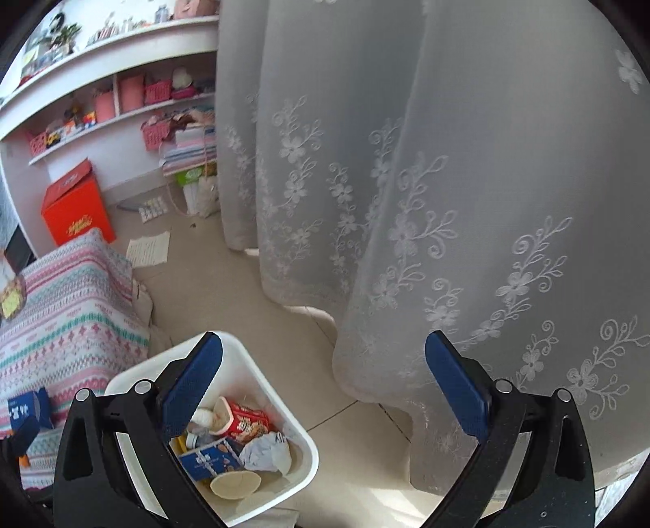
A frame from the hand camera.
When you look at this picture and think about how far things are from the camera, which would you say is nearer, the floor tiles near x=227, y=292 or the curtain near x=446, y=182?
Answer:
Pretty sure it's the curtain.
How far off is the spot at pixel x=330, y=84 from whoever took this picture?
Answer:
Maybe 10.5 inches.
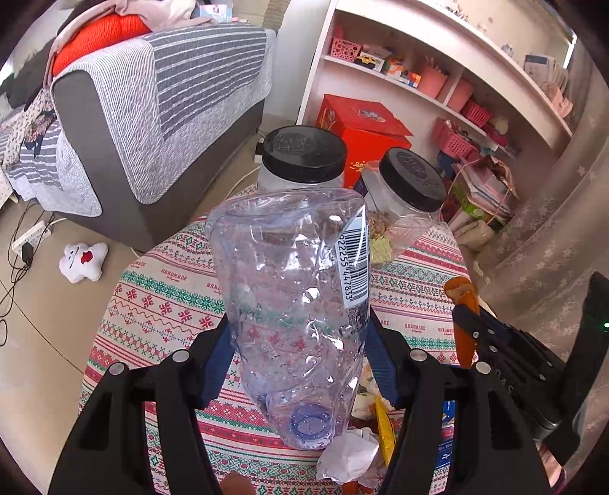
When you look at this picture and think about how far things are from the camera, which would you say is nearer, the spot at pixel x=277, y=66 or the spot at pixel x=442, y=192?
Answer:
Pretty sure it's the spot at pixel x=442, y=192.
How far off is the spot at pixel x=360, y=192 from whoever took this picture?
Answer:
Maybe 11.4 inches.
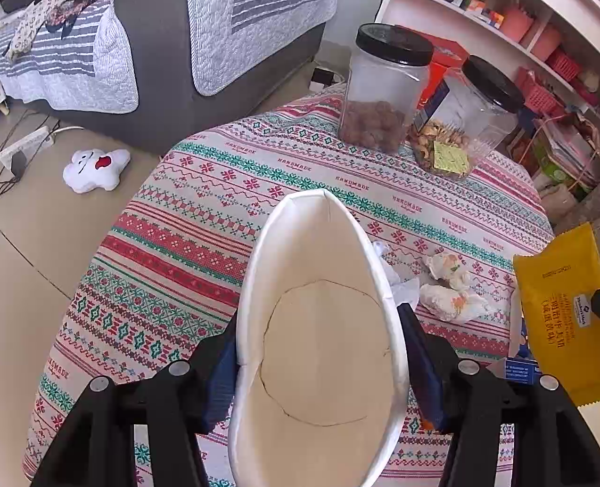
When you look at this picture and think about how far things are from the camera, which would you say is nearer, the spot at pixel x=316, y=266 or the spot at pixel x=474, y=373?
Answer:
Pretty sure it's the spot at pixel x=474, y=373.
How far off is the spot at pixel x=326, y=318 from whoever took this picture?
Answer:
Maybe 4.6 inches.
